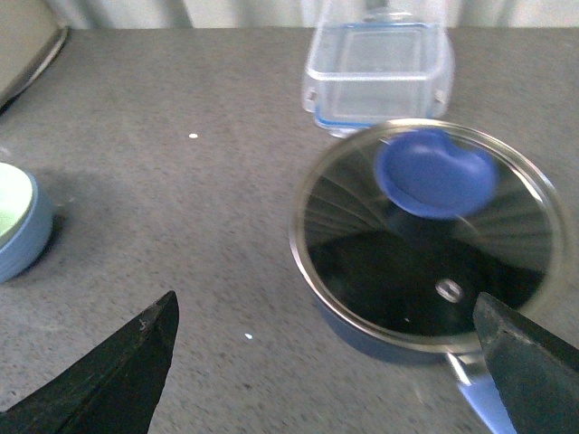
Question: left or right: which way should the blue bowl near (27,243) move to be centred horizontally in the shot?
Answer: right

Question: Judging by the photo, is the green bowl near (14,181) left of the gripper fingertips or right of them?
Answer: left

